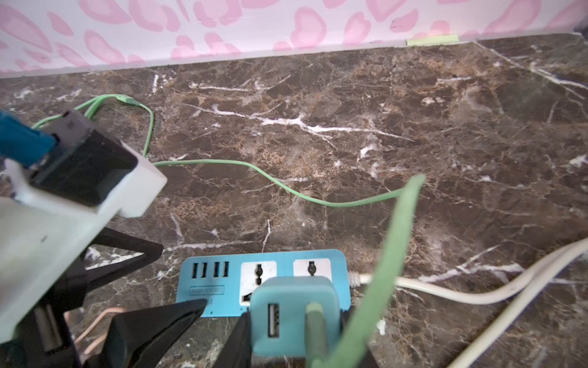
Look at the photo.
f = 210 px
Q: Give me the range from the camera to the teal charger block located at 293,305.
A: The teal charger block located at 293,305 sits about 0.09 m away.
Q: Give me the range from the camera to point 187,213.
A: Point 187,213 sits about 0.25 m away.
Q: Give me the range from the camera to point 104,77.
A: Point 104,77 sits about 0.37 m away.
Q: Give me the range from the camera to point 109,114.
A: Point 109,114 sits about 0.33 m away.
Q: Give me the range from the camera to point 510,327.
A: Point 510,327 sits about 0.18 m away.
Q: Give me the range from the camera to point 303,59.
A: Point 303,59 sits about 0.32 m away.
